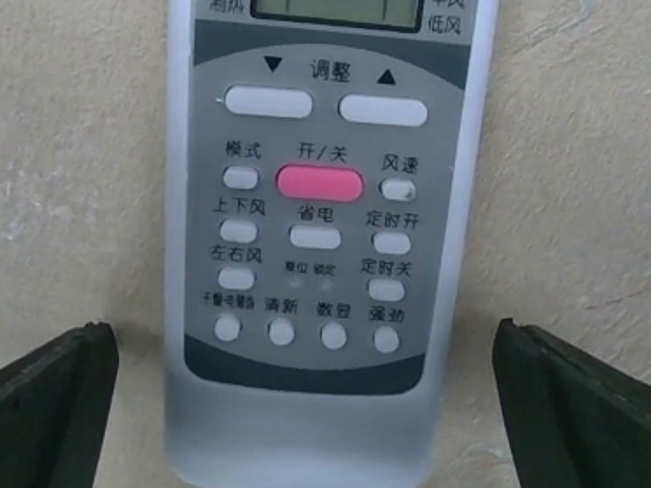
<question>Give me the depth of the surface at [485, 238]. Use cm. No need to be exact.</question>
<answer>Around 15 centimeters</answer>
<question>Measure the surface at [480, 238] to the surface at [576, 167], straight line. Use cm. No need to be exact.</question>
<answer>Around 2 centimeters</answer>
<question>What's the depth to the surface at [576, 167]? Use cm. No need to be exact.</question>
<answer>Around 15 centimeters</answer>
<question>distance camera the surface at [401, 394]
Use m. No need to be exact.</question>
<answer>Around 0.15 meters</answer>
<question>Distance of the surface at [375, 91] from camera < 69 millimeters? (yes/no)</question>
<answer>No</answer>
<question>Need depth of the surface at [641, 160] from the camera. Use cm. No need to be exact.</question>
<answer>Around 15 centimeters</answer>
